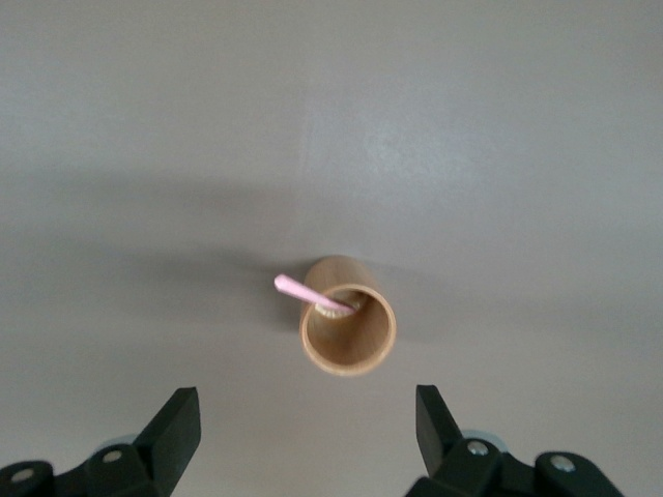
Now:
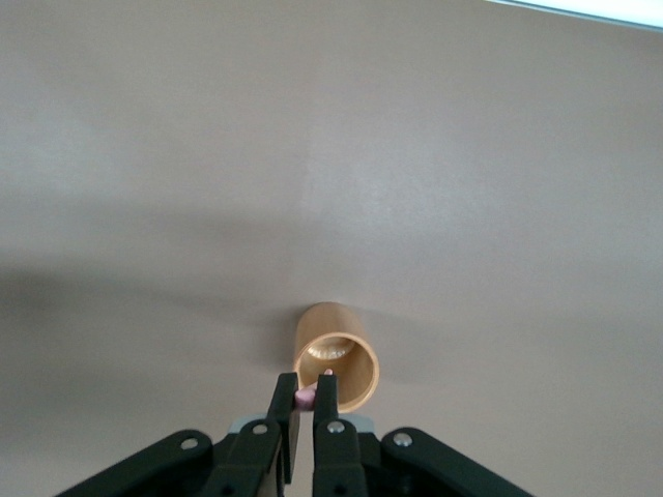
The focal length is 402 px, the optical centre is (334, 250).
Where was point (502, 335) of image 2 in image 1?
[520, 294]
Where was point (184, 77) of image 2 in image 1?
out of view
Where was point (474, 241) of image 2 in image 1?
[493, 190]
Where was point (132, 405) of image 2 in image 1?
[122, 369]
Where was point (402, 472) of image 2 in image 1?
on the gripper
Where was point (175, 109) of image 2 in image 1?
[153, 39]
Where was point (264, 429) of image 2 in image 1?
on the gripper
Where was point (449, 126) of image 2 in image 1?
[466, 57]
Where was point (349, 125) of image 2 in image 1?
[352, 57]
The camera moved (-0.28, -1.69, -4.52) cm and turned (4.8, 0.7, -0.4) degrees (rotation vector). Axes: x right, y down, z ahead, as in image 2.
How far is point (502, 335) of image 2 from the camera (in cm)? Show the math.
Match in image 1: (520, 294)
Lens distortion: small
Corrected for the turn = (520, 294) rotated by (-4.8, -0.7, 0.4) degrees = (516, 329)
Shift in x = 516 - 502 = 14 px
Pixels from centre = 516 - 334 = 182 px
Depth = (focal length * move right - pixels from centre * move ahead) / shift = (402 * (-0.28) - 182 * (-4.52)) / 14 = (-112.56 - (-822.64)) / 14 = 710.08 / 14 = 50.7 cm
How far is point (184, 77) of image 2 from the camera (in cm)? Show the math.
Match in image 1: out of view, so can't triangulate
Estimated depth: about 45.6 cm
